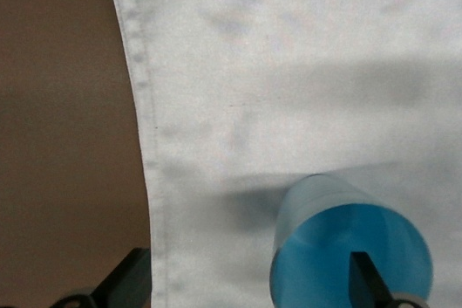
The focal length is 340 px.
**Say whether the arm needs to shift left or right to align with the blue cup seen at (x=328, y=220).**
right

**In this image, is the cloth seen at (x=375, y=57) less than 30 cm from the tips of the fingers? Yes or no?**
yes

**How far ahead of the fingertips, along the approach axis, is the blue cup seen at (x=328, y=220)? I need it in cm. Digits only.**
6.8

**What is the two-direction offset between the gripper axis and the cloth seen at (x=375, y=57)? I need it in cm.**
right 7.8; up 11.0

